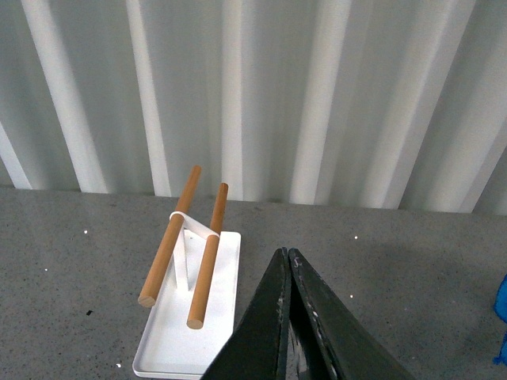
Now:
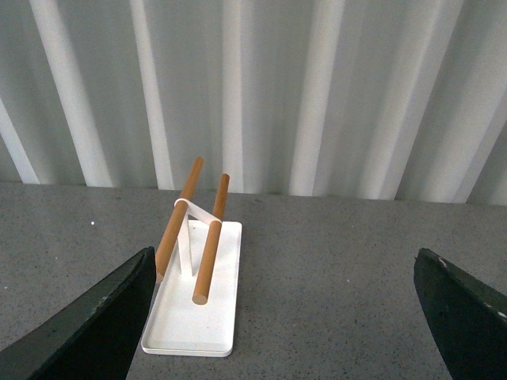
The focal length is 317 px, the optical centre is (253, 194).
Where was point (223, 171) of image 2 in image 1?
[222, 178]
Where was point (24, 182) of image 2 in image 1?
[17, 187]
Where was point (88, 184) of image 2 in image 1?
[82, 190]
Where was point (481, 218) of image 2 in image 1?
[488, 229]
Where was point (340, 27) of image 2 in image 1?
[345, 31]
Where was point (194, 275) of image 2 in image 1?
[190, 291]
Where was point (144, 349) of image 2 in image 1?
[136, 372]
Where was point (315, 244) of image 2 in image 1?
[317, 256]
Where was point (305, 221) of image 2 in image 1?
[306, 231]
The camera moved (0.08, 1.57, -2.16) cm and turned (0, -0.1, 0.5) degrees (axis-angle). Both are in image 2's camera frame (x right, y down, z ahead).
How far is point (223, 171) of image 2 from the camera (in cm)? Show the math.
Same point in image 1: (222, 178)
Lens distortion: small
Without the rotation = (222, 178) rotated by (0, 0.1, -0.5) degrees = (222, 178)
Shift in y = 178 − 171 = 7 px, too small to triangulate
Estimated depth ≈ 67.6 cm
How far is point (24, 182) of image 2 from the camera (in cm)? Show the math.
Same point in image 1: (17, 187)
Lens distortion: small
Without the rotation = (17, 187) rotated by (0, 0.1, -0.5) degrees = (18, 189)
Shift in y = 189 − 182 = 7 px, too small to triangulate
Estimated depth ≈ 68.8 cm
